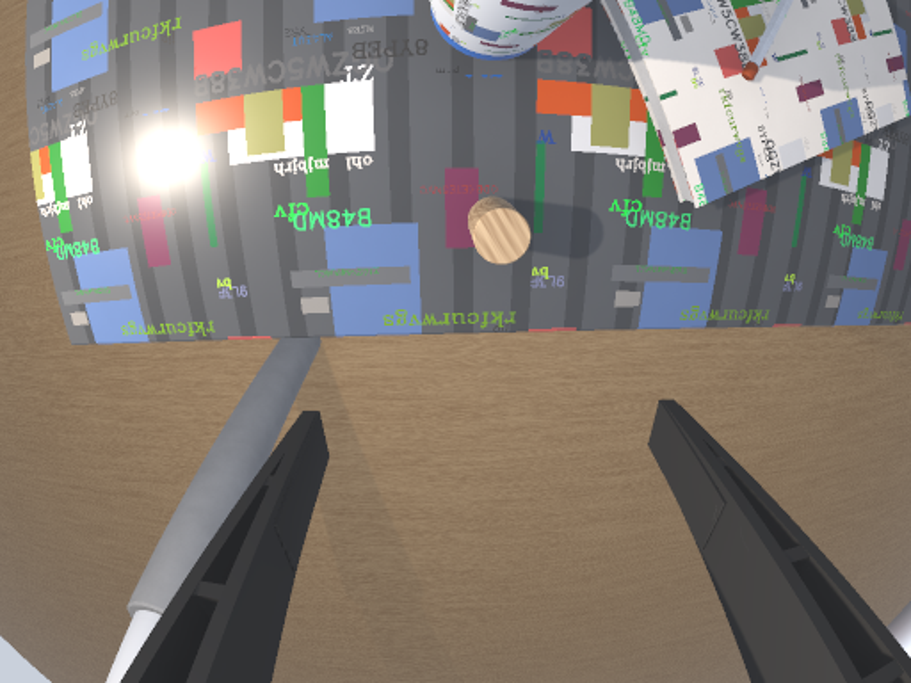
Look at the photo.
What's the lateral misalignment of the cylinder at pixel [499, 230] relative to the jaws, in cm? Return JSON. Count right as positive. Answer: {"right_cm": 1.0}
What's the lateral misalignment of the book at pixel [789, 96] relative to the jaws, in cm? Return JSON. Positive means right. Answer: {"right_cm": 17.6}
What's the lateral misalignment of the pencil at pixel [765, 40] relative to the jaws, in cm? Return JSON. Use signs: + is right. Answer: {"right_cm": 15.2}
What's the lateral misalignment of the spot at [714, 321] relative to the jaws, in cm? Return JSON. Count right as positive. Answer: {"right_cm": 15.6}
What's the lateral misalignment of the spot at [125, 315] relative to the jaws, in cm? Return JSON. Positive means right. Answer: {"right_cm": -21.8}
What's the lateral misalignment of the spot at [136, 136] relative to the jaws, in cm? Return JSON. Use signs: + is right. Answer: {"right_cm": -18.6}
